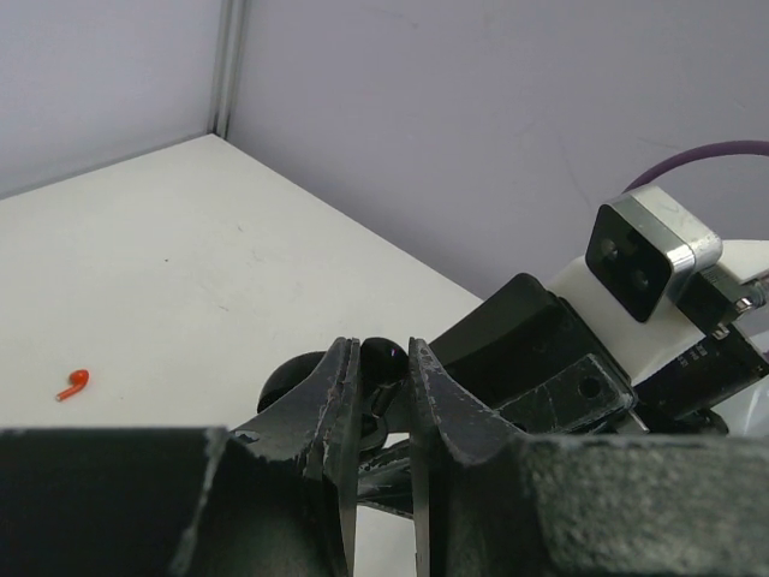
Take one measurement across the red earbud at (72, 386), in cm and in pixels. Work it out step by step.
Actual size: about 2.9 cm
Edges: (65, 399), (84, 369)
Size in the image = sqrt((84 - 65)^2 + (399 - 369)^2) = 36 px
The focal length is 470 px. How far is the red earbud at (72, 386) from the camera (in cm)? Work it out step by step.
Distance = focal length * actual size / size in the image = 470 * 2.9 / 36 = 37.9 cm
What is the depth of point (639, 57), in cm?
53.2
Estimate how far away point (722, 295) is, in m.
0.160
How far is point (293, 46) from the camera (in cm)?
70.5
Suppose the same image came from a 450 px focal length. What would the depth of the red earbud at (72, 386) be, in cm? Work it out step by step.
Distance = focal length * actual size / size in the image = 450 * 2.9 / 36 = 36.2 cm
